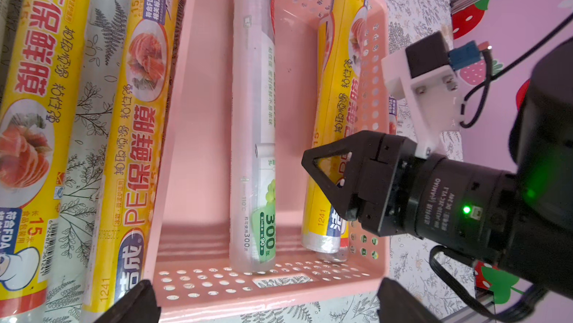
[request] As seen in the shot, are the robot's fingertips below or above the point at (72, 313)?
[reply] Above.
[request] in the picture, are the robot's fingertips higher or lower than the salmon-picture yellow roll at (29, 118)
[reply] Lower.
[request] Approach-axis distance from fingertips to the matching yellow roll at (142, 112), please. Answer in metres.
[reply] 0.132 m.
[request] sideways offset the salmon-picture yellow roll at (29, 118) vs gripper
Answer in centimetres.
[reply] 16.5 cm to the left.
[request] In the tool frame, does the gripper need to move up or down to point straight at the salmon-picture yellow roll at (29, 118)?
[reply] Up.
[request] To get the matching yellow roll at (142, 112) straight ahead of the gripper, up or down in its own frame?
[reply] Up.
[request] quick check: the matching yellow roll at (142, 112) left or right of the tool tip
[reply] Left.
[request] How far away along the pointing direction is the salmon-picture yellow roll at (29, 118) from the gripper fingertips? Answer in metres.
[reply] 0.095 m.
